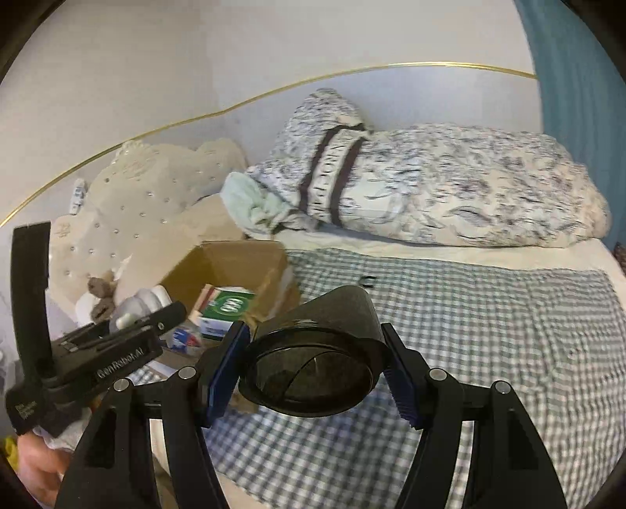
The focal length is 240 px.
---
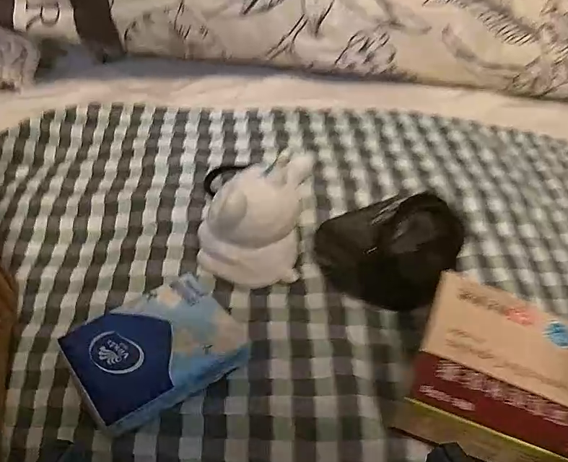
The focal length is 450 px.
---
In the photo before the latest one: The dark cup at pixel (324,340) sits 3.6 inches from the camera.
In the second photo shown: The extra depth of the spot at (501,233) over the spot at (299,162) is 2.2 inches.
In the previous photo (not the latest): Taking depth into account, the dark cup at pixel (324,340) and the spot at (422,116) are 51.0 inches apart.
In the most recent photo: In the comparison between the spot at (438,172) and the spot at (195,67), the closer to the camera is the spot at (438,172).
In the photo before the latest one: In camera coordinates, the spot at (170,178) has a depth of 46.4 inches.
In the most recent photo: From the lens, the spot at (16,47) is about 15.4 inches away.
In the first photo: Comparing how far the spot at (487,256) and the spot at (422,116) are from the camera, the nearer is the spot at (487,256).
